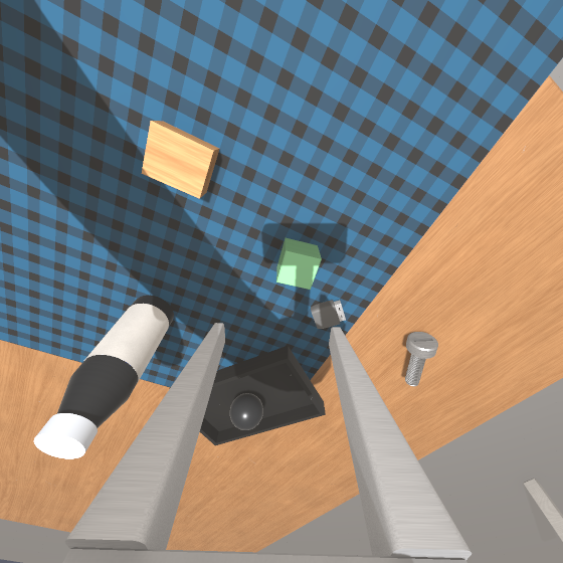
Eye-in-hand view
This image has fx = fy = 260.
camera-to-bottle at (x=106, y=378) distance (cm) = 19.2
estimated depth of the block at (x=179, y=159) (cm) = 19.1
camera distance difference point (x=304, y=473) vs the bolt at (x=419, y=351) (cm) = 19.0
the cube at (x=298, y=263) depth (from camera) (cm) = 22.3
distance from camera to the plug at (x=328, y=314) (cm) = 27.4
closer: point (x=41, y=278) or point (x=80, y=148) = point (x=80, y=148)
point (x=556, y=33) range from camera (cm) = 17.3
